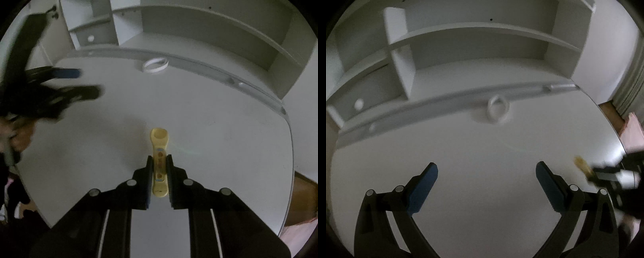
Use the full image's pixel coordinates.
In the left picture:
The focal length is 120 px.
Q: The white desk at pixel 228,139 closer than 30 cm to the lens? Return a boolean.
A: True
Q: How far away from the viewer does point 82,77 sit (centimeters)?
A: Approximately 21.1 cm.
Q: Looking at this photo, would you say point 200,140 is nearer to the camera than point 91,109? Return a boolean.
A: True
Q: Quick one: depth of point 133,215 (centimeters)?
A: Its depth is about 10.7 cm.
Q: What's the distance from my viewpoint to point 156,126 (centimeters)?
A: Its depth is about 15.6 cm.
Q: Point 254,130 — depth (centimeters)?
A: 15.3 cm, roughly.
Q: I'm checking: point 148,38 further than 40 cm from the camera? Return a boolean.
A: False
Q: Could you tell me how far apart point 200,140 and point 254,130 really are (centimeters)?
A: ~10.0 cm
